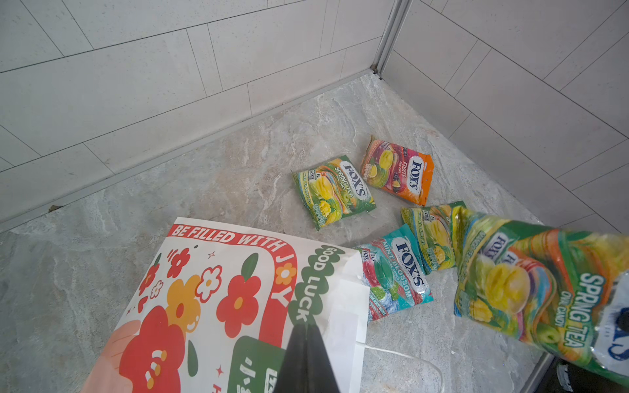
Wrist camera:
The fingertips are 30 centimeters off the table.
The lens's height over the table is 41 centimeters.
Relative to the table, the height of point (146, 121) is 7 centimeters.
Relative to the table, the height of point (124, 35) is 20 centimeters.
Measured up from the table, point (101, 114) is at 10 centimeters.
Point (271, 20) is 17 centimeters above the table.
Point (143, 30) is 20 centimeters above the table.
